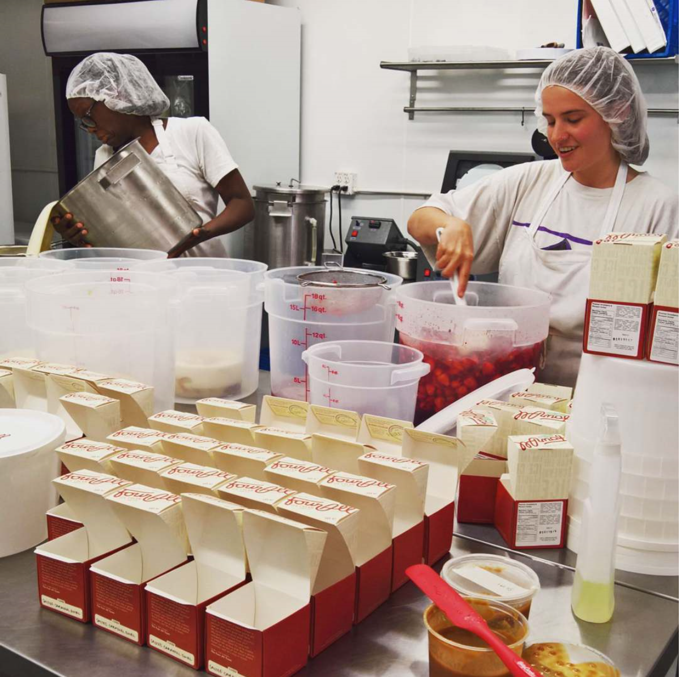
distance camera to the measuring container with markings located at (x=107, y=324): 1.79 m
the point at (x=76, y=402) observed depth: 1.59 m
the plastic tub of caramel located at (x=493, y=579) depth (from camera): 1.32 m
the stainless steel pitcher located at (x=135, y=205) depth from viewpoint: 2.66 m
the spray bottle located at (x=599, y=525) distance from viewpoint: 1.33 m
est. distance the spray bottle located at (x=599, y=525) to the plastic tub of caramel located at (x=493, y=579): 0.15 m
